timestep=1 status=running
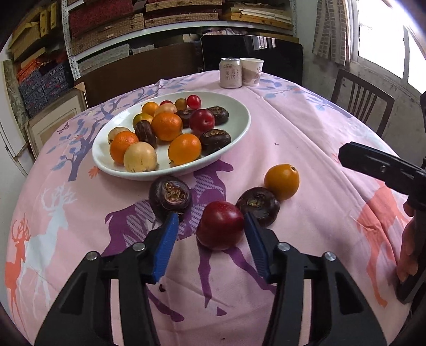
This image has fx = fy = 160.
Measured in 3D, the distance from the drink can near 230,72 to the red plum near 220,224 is 42.2 cm.
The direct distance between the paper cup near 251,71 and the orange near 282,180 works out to 39.6 cm.
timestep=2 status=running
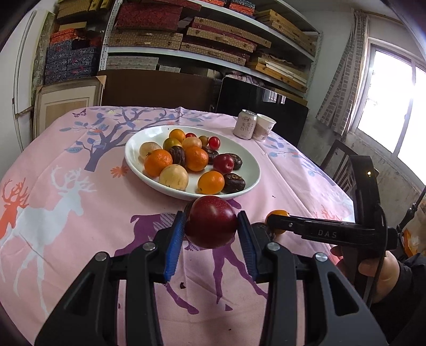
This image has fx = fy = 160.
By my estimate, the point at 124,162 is 27.3 cm from the camera.
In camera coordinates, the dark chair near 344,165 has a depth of 73.7 cm.
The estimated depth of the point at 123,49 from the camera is 77.2 cm.
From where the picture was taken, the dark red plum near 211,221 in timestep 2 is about 11.0 cm away.
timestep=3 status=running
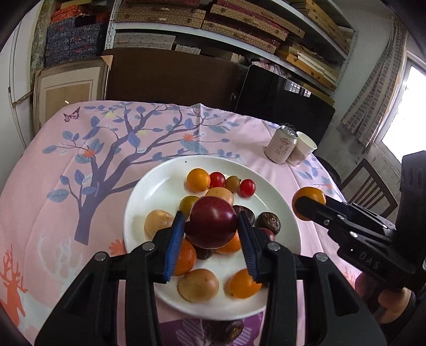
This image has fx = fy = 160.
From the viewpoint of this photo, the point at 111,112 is 36.0 cm away.
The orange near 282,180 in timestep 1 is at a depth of 14.8 cm.
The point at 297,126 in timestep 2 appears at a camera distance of 144.6 cm.
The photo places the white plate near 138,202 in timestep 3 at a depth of 19.6 cm.
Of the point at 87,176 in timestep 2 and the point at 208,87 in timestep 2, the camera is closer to the point at 87,176 in timestep 2.
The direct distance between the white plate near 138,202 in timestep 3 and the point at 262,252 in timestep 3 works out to 17.0 cm.
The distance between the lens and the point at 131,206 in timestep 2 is 20.3 cm.
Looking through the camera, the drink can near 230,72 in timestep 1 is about 38.7 cm away.
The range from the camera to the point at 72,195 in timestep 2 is 17.5 cm.
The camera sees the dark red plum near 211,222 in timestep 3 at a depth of 10.9 cm.
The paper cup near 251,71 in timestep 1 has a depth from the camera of 39.5 cm.
